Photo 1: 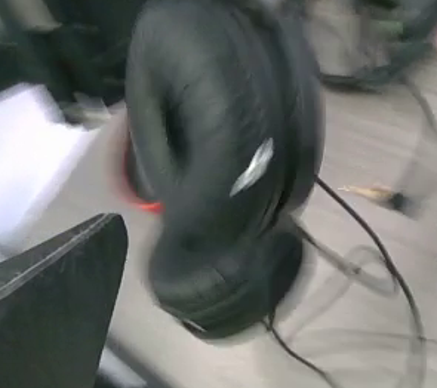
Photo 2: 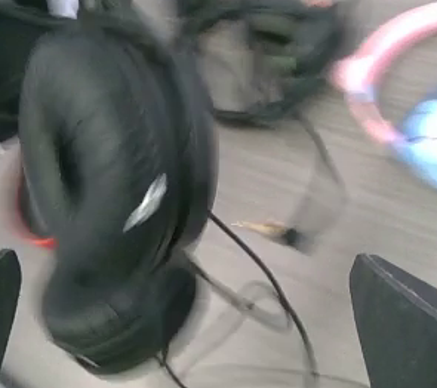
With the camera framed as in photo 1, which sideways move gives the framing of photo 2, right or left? right
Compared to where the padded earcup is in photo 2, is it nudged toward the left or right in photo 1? right
